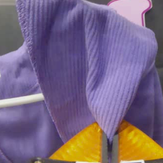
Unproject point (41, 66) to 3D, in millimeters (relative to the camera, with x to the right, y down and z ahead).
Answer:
(-30, -12, 116)

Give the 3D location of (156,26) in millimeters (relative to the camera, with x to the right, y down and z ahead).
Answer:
(212, -173, 381)

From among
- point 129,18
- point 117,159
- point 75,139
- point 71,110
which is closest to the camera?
point 117,159

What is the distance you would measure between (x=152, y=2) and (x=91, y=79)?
38.2 centimetres

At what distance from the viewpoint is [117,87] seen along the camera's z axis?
0.117 m

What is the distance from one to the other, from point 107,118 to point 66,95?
3.9cm

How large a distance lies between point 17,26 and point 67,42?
395 mm

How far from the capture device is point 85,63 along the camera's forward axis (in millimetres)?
124

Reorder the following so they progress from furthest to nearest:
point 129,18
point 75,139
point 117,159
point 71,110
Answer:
point 129,18, point 71,110, point 75,139, point 117,159

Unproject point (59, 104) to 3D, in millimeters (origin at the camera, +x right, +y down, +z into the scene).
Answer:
(-19, 22, 131)

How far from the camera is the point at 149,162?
0.228 ft

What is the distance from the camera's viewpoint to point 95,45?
0.118 m

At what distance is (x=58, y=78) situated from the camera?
0.407 ft

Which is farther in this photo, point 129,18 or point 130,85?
point 129,18

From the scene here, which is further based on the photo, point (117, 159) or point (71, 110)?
point (71, 110)

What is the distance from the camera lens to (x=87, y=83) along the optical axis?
125 mm

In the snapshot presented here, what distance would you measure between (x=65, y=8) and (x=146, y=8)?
0.358 m

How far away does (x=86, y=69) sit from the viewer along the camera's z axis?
126mm

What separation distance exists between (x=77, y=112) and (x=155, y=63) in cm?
38.5

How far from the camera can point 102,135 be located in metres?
0.113

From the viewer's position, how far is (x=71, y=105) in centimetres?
13.4

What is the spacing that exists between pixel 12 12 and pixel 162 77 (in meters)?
0.532

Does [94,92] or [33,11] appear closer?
[33,11]
